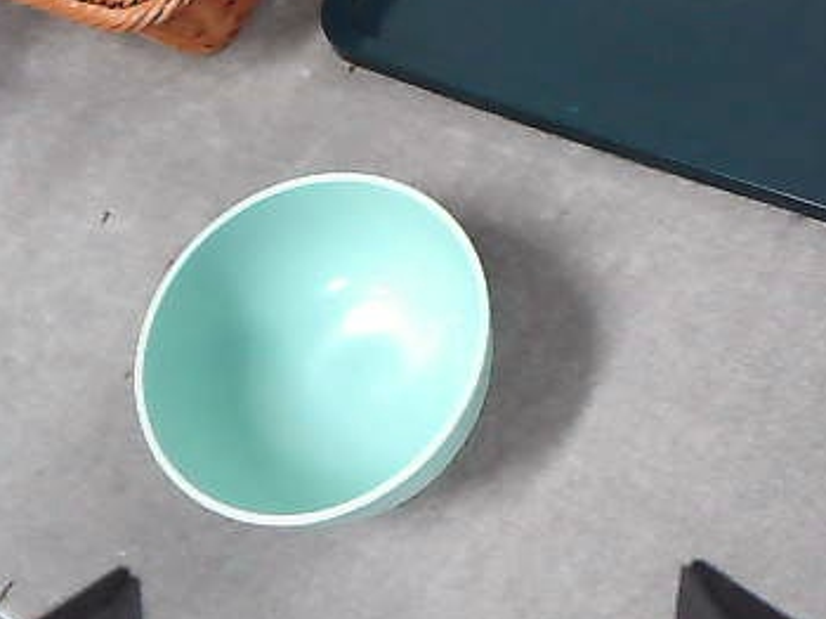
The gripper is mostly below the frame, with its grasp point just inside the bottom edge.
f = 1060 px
On the wrist camera, does the arm need to shift up or down to be pointed dead at the dark tray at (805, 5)? Return JSON.
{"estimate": "up"}
Compute the lateral displacement of the dark tray from the center of the fingertips. Use millimeters. Roughly is fine. Return JSON. Use signs: + is right.
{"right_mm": 142}
Tell me the sideways offset of the teal bowl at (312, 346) relative to the end effector. Use millimeters. Roughly is fine. Return JSON. Count right as positive.
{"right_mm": -36}
Along the gripper's pointing direction, would the teal bowl lie beyond a 100mm advance? Return JSON.
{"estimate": true}
Give the along-axis distance from the fingertip plane to the dark tray. Use millimeters. Roughly is fine. Return JSON.
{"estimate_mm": 296}
